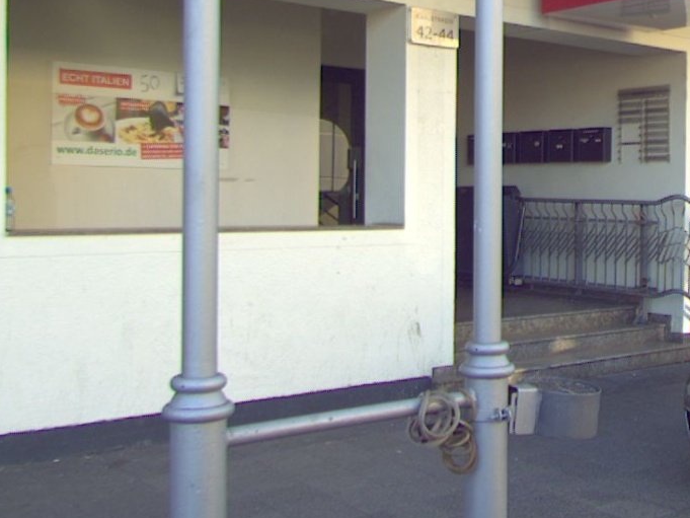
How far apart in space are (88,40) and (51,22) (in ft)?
0.89

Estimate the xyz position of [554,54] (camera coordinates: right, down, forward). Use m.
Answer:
(2.14, -2.01, 10.02)

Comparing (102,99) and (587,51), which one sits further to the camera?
(587,51)

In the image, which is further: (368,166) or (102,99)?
(102,99)

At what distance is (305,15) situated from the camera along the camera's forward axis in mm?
8831

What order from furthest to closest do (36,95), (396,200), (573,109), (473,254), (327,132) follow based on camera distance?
(473,254) > (573,109) > (327,132) > (36,95) > (396,200)

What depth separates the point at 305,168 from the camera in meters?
8.76

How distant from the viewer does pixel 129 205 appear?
8.13m

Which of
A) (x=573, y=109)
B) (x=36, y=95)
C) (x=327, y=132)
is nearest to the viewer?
(x=36, y=95)

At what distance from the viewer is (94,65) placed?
796 centimetres

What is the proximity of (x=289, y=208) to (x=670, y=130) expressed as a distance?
7.00m

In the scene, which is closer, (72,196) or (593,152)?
(72,196)

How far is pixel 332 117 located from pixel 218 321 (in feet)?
10.7

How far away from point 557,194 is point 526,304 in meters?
1.24

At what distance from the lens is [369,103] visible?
24.1 feet

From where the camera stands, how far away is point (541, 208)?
1019cm

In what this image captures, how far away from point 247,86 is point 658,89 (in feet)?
11.9

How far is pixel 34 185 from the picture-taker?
7807 mm

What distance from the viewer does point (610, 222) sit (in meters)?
9.44

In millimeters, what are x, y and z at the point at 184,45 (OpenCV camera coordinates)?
(-1236, -1643, 8296)

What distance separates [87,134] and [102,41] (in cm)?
69

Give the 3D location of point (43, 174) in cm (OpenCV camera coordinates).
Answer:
(-213, -60, 782)

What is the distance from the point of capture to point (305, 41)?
28.9 ft
